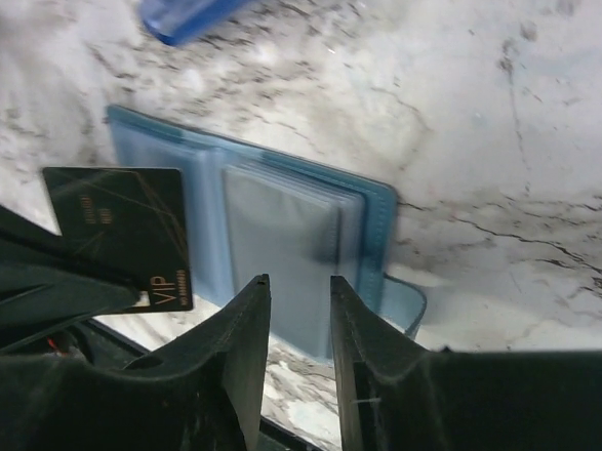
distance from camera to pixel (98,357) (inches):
18
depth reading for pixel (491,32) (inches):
4
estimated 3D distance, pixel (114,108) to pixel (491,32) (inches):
7
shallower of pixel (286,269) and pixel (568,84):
pixel (568,84)
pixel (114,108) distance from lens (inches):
8
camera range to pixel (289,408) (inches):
10
